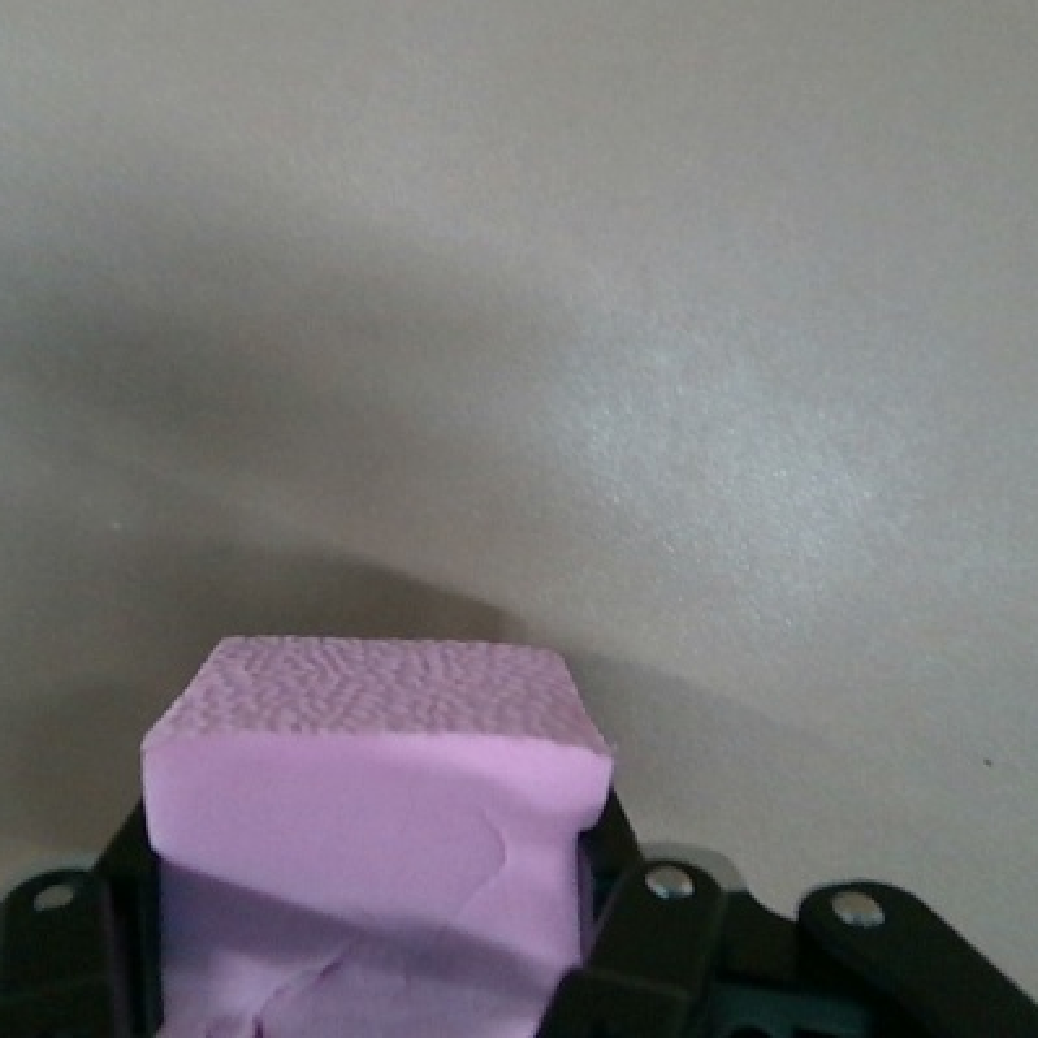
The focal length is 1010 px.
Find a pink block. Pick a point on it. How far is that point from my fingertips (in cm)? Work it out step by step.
Where the fingertips would meet: pixel (387, 784), depth: about 16.4 cm
Pink block: pixel (370, 805), depth: about 12.3 cm
Ahead = object depth - fingertip depth = 12.3 - 16.4 = -4.1 cm
Right of the fingertips: about 0.1 cm
Down from the fingertips: about -1.2 cm
Distance = sqrt(ahead^2 + right^2 + down^2) = sqrt((-4.1)^2 + 0.1^2 + (-1.2)^2) = 4.3 cm
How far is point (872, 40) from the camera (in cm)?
19.6
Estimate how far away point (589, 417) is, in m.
0.199
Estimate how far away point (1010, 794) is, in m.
0.200
